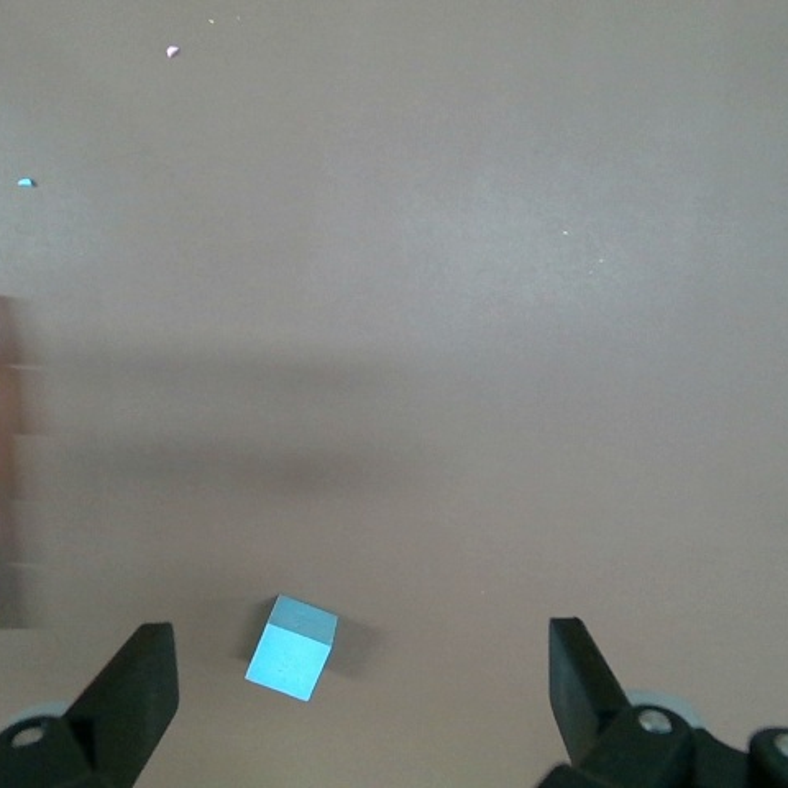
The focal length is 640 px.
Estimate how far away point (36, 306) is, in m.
0.58
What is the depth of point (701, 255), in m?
0.57
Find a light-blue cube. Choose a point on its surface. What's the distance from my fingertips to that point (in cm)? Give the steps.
Where the fingertips would meet: at (363, 627), depth ≈ 16.4 cm
Light-blue cube: at (294, 647), depth ≈ 56.3 cm
Forward = object depth − fingertip depth = 56.3 − 16.4 = 39.9 cm
Right of the fingertips ≈ -8.8 cm
Down from the fingertips ≈ 16.3 cm
Distance = √(forward² + right² + down²) = √(39.9² + (-8.8)² + 16.3²) = 44.0 cm
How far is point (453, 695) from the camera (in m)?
0.63
